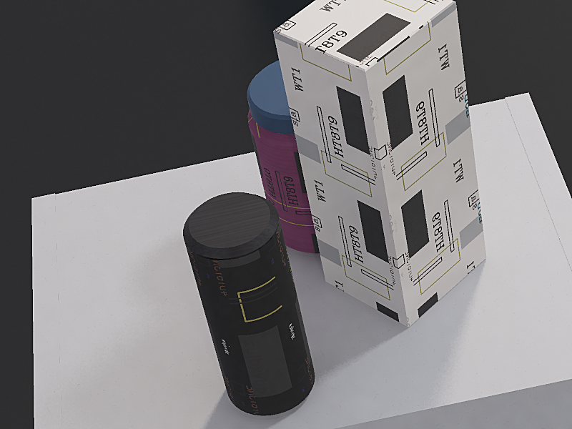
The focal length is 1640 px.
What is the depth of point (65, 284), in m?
1.072
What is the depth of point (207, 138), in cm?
348.6
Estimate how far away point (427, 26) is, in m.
0.887
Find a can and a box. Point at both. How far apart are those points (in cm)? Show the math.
Can: pixel (250, 302), depth: about 89.1 cm
Box: pixel (385, 147), depth: about 90.2 cm
Difference in the image plane: about 11.2 cm
Depth difference = 90.2 - 89.1 = 1.1 cm
Distance = sqrt(difference in the image plane^2 + depth difference^2) = sqrt(11.2^2 + 1.1^2) = 11.3 cm
